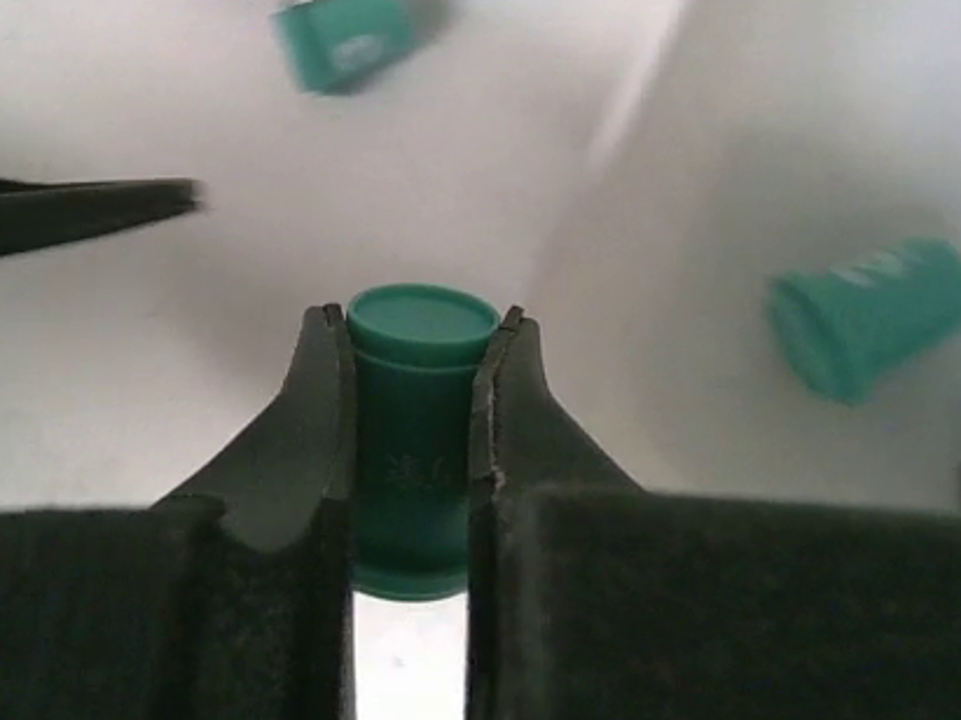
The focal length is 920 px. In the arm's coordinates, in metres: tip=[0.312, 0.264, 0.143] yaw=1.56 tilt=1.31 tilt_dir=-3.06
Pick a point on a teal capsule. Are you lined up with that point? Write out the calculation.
Teal capsule: pixel (417, 428)
Where the gripper would land, going straight down: (387, 343)
Gap right in the picture ≈ 0.012 m
Gap up in the picture ≈ -0.019 m
Picture right, in the arm's axes = (cos(yaw), sin(yaw)) = (cos(1.56), sin(1.56)) = (0.011, 1.000)
Picture up, in the arm's axes = (-sin(yaw), cos(yaw)) = (-1.000, 0.011)
Move = gap right × picture right + gap up × picture up = 0.012 × (0.011, 1.000) + (-0.019) × (-1.000, 0.011) = (0.019, 0.012) m
Goal = tip + move = (0.312, 0.264) + (0.019, 0.012) = (0.331, 0.276) m
Length of the move = √(0.019² + 0.012²) = 0.022 m
Lined up (within 0.02 m)? 0.022 ≥ 0.02, so no
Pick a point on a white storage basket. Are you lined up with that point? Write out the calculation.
White storage basket: pixel (931, 17)
Where the gripper would land, going straight down: (387, 343)
Gap right in the picture ≈ 0.119 m
Gap up in the picture ≈ 0.121 m
Picture right, in the arm's axes = (cos(yaw), sin(yaw)) = (cos(1.56), sin(1.56)) = (0.011, 1.000)
Picture up, in the arm's axes = (-sin(yaw), cos(yaw)) = (-1.000, 0.011)
Move = gap right × picture right + gap up × picture up = 0.119 × (0.011, 1.000) + 0.121 × (-1.000, 0.011) = (-0.120, 0.120) m
Goal = tip + move = (0.312, 0.264) + (-0.120, 0.120) = (0.192, 0.384) m
Length of the move = √((-0.120)² + 0.120²) = 0.170 m
Lined up (within 0.02 m)? 0.170 ≥ 0.02, so no
